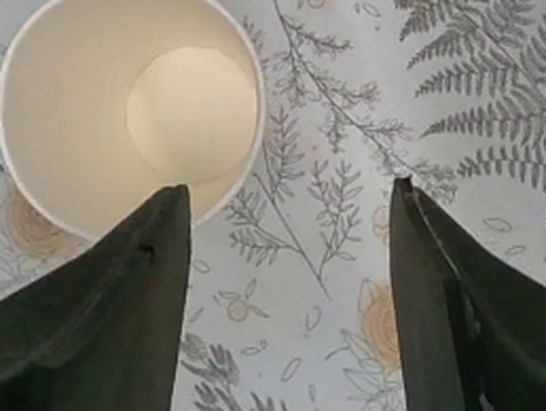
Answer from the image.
Input: How far from the camera would you say the surface at [269, 274] is, in cm? Leave out the unit.
Output: 37.8
Input: The surface at [85, 170] is how far from the camera, in cm? Leave out the unit.
Output: 31.9
Input: Along the viewing direction, how far away is the surface at [96, 367], in cm? Leave out the unit.
Output: 8.6
Input: Which has the lower depth value, the surface at [401, 73] or the surface at [494, 295]?
Output: surface at [494, 295]
Input: Depth to the surface at [437, 253], please. [cm] Leave out the unit.
Output: 11.0
